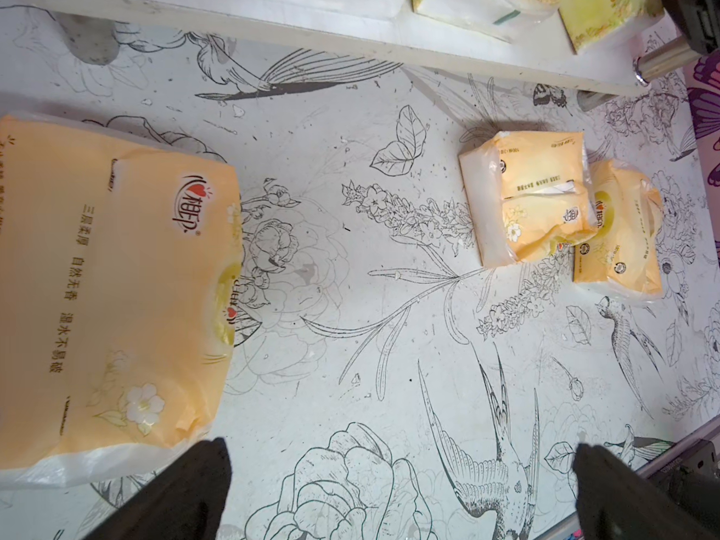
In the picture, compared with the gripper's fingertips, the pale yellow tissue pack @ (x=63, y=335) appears higher.
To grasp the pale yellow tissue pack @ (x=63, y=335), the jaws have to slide left.
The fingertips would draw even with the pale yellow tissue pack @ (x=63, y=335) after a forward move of 52 millimetres.
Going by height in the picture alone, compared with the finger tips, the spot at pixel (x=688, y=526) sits lower.
